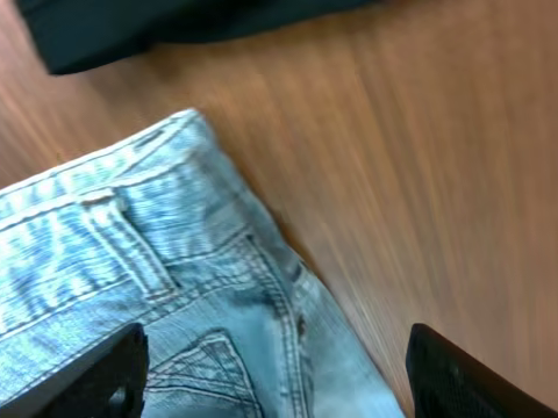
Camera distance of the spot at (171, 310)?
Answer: 158 mm
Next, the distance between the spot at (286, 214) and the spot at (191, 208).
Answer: 70 mm
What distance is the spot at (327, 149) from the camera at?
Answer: 183 mm
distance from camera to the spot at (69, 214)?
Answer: 124 mm
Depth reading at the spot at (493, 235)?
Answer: 233 mm
